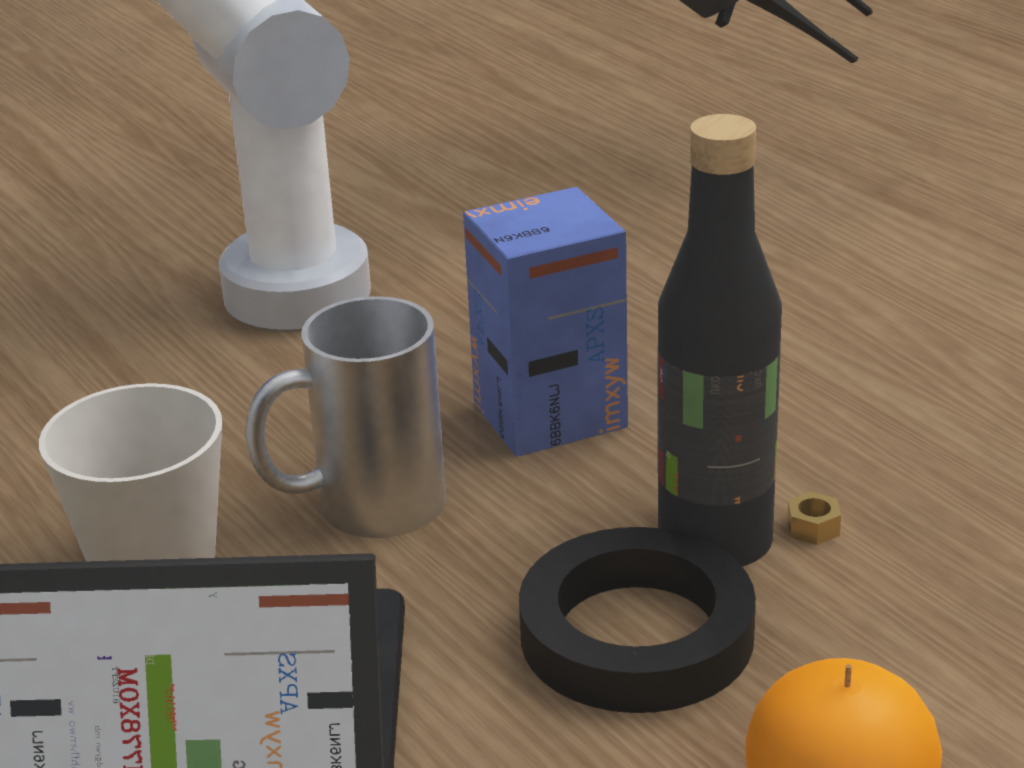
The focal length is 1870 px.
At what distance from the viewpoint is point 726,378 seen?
2.938 feet

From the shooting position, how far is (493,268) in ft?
3.31

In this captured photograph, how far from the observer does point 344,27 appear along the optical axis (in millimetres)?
1649

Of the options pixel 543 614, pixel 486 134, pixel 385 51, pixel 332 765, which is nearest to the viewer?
pixel 332 765

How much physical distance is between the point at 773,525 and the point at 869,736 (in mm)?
233

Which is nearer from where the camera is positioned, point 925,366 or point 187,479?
point 187,479

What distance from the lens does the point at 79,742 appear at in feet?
2.14

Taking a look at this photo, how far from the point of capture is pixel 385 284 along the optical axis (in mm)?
1234

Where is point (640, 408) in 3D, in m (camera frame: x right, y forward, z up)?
(0.075, 1.090, -0.014)

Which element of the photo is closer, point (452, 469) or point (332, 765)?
point (332, 765)

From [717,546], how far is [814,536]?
0.184 feet

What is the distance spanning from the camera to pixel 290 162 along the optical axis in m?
1.14

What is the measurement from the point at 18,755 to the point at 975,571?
0.50 m

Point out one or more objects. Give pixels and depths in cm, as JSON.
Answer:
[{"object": "box", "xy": [547, 319], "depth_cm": 101.4}]

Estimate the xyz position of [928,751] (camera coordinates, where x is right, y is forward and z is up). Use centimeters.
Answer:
(16.8, 75.6, -14.8)

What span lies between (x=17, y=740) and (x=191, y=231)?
2.302ft

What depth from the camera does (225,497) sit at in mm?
1029

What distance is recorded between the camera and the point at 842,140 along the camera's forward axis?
4.595 ft
